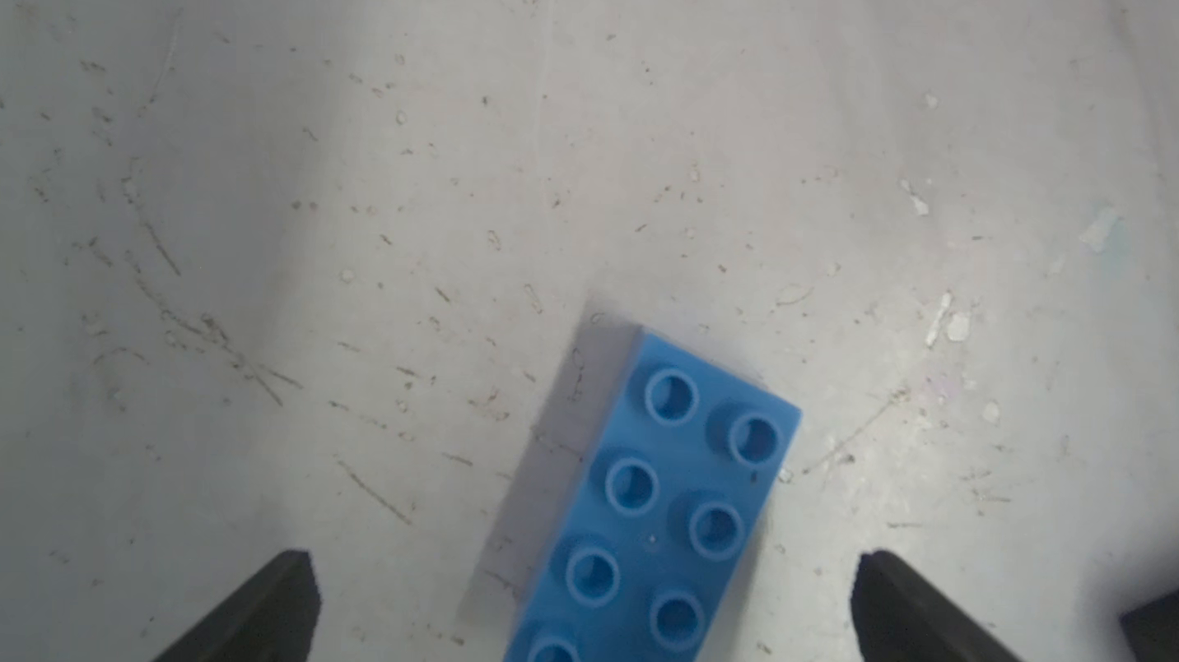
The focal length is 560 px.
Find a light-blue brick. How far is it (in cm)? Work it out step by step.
Position in the image: (649, 534)
Edge pixels: (567, 504), (734, 575)
Size in pixels = √((734 - 567)² + (575 - 504)²) = 181 px
True size ≈ 3.3 cm
Depth = focal length × true size / size in pixels = 560 × 3.3 / 181 = 10.2 cm
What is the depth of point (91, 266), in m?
0.124
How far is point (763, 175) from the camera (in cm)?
12.1
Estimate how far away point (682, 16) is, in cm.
12.2
